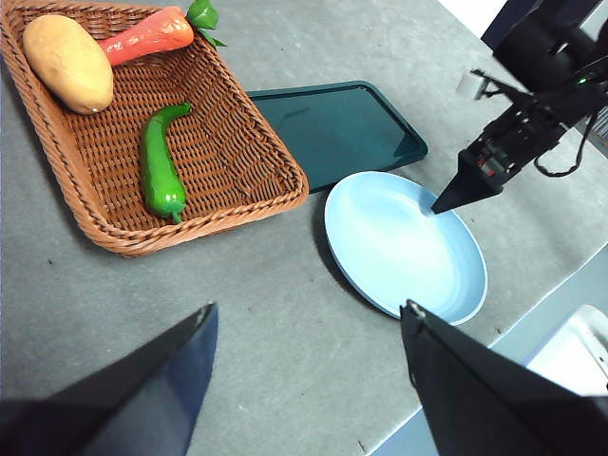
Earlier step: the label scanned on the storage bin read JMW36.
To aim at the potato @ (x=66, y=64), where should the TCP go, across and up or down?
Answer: Left by 20 cm / up by 7 cm
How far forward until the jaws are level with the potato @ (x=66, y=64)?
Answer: Roughly 27 cm
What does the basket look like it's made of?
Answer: It looks like it's made of woven wicker or a similar woven material.
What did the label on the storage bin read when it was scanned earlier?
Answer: The label on the storage bin read JMW36.
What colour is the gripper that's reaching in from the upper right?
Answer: The gripper at the upper right is black.
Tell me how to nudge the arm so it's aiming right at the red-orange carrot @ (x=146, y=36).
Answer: Left by 17 cm / up by 10 cm
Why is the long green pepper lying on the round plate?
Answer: The green pepper isn't on the plate; it's lying in the basket.
